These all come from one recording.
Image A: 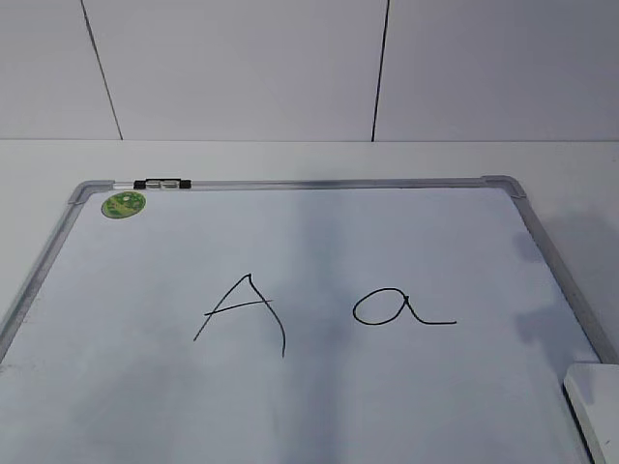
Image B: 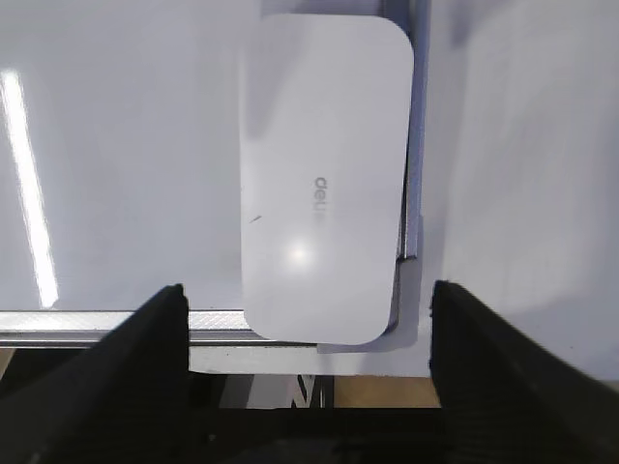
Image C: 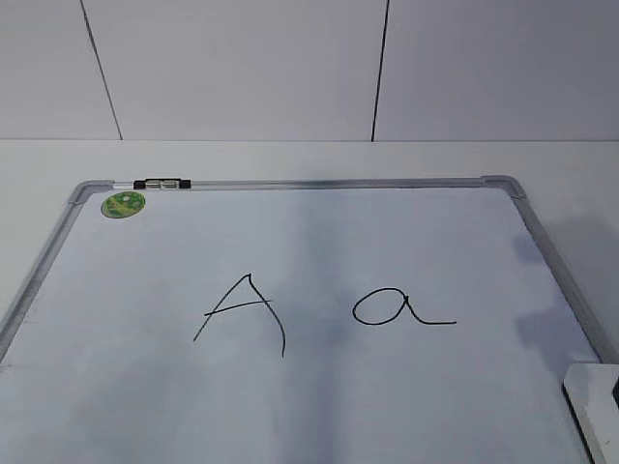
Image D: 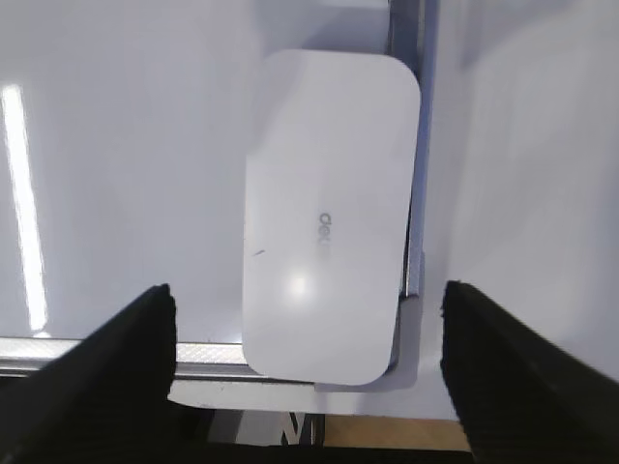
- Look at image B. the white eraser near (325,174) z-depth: 6.9 inches
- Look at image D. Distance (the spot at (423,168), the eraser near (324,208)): 2.2 inches
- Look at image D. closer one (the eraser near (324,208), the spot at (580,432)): the spot at (580,432)
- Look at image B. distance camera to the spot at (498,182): 8.6 inches
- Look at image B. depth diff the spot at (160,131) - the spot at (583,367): -1.4 inches
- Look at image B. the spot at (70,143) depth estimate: 8.5 inches
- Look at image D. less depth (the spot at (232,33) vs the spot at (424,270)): the spot at (232,33)
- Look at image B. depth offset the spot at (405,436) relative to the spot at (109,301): 1.6 inches
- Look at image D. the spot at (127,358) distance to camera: 3.6 inches
